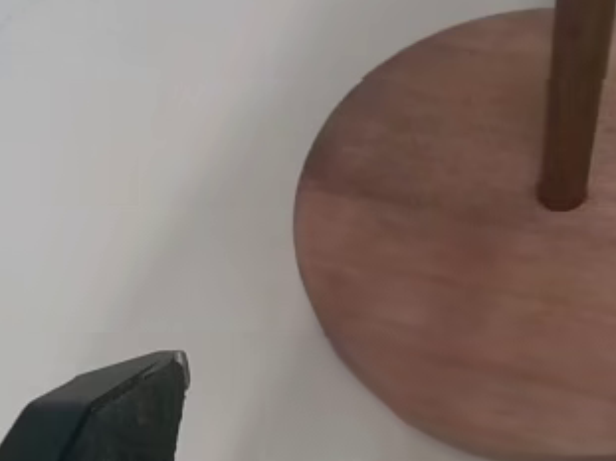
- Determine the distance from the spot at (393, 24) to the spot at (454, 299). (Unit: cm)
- ~11.2 cm
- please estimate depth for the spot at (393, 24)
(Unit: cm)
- Roughly 25.8 cm from the viewpoint.
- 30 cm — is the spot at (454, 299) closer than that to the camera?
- Yes.
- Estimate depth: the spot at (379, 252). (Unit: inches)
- 7.7 in from the camera.
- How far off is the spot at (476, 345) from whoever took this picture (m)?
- Somewhere near 0.174 m.
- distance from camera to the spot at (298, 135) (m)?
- Maybe 0.240 m.
